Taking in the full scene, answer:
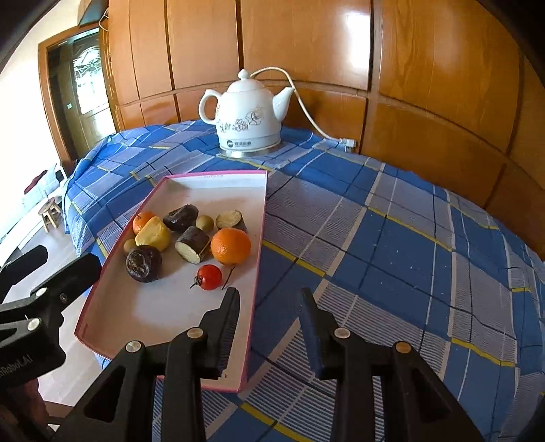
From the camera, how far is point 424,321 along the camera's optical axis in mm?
174

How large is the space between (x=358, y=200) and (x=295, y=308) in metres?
0.218

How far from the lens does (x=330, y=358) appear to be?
0.222 feet

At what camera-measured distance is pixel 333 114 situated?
1.488 feet

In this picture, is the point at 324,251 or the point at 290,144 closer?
the point at 324,251

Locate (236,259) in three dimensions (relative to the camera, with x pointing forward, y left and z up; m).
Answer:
(0.210, 0.032, -0.022)

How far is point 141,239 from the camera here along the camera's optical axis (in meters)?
0.222

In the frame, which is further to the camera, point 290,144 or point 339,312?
point 290,144

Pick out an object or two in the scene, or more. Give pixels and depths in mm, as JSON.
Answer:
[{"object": "small red tomato", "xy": [208, 277], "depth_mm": 195}, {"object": "white floral electric kettle", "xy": [248, 117], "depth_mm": 375}, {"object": "pink-rimmed white tray", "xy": [164, 316], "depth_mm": 185}, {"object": "tablecloth", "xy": [392, 245], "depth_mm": 254}]

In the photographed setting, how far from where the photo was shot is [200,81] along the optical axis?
584mm

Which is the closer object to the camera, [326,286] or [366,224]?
[326,286]

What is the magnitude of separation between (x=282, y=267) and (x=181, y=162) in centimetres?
35.7

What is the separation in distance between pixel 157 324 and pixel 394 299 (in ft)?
0.840

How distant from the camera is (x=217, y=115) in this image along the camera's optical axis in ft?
1.332

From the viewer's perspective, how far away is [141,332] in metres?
0.170

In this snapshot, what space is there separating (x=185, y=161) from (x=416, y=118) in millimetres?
551

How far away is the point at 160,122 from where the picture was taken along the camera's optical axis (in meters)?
0.853

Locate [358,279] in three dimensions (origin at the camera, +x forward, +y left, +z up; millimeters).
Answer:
(218, -102, -48)
